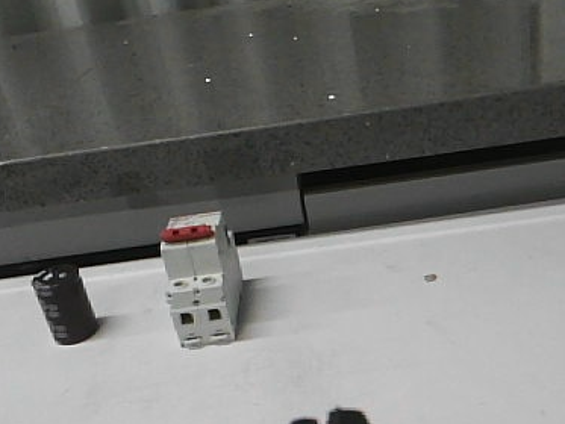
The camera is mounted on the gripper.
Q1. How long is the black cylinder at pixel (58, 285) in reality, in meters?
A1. Approximately 0.053 metres.

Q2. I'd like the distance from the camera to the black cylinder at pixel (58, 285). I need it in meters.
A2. Approximately 0.477 metres.

